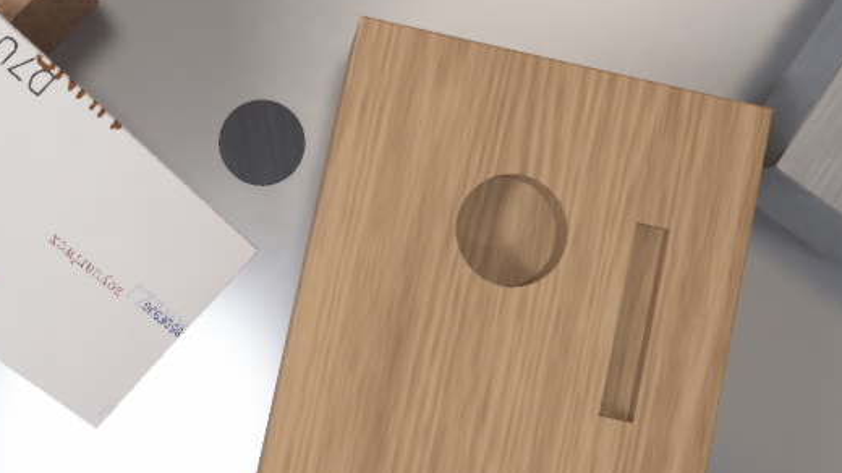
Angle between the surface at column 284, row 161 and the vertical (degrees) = 90
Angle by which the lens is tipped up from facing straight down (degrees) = 6
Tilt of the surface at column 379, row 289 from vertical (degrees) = 90
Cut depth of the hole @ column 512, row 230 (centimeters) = 1.2
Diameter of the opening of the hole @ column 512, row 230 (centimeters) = 2.4
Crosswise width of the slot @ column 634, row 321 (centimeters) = 0.7
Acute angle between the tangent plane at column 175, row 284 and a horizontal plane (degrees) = 35
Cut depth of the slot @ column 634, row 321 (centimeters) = 0.5
